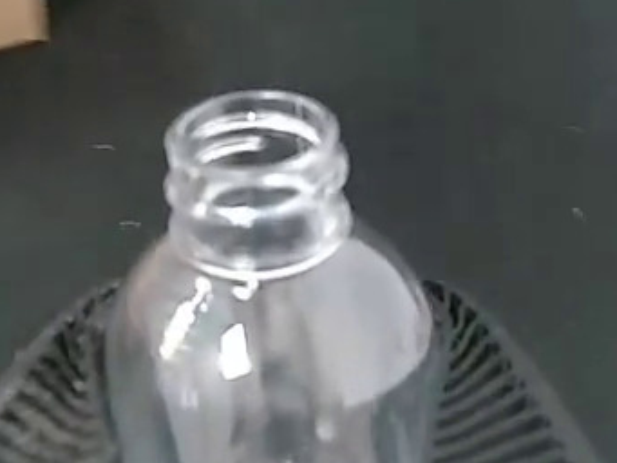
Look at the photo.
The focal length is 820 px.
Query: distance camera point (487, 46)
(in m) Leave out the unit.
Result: 0.246
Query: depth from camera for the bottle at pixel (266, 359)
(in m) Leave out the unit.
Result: 0.103
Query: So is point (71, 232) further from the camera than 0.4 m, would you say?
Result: no
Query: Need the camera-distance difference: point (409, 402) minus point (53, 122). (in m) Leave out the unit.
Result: -0.110
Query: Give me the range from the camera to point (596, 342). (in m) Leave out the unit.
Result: 0.250
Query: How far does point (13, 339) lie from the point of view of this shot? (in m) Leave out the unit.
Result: 0.214
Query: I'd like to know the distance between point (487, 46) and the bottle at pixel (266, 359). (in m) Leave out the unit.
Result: 0.171
